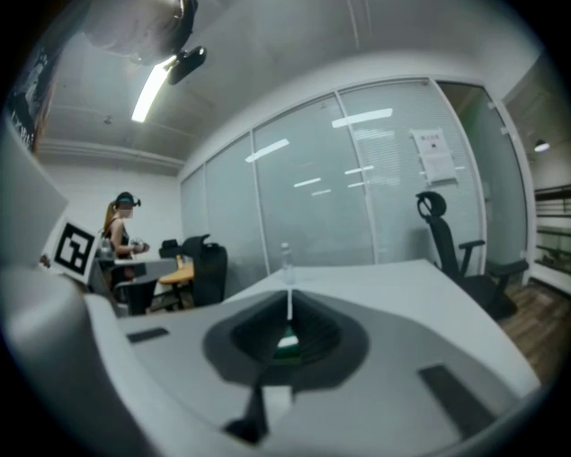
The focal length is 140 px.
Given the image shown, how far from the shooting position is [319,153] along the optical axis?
1130mm

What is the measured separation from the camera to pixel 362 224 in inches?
39.90

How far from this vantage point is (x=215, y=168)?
186.4cm

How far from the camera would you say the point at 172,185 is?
2508 millimetres

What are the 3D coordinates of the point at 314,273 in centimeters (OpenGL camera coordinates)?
(18.5, -28.9, -83.8)

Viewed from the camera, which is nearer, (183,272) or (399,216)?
(399,216)

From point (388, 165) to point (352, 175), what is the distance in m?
0.307

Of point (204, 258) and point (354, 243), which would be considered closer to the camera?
point (204, 258)

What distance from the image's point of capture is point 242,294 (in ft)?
2.182

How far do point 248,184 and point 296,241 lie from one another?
0.888m

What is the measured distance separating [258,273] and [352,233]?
1.153m

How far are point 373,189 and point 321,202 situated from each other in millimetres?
456

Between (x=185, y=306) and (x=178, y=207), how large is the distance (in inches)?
81.66

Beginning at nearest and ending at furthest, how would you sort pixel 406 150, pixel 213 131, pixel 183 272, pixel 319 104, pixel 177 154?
1. pixel 406 150
2. pixel 319 104
3. pixel 183 272
4. pixel 213 131
5. pixel 177 154

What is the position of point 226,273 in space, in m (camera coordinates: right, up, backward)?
(-0.357, -0.268, -0.757)

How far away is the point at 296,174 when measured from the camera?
4.131 feet

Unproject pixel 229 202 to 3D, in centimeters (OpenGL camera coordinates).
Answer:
(-75.3, 34.4, -173.1)

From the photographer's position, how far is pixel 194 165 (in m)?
2.191

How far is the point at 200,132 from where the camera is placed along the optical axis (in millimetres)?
2125

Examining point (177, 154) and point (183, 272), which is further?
point (177, 154)

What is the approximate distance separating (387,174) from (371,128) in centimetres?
45.0

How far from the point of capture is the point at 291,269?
73.2 centimetres

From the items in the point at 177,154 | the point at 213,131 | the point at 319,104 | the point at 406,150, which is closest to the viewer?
the point at 406,150
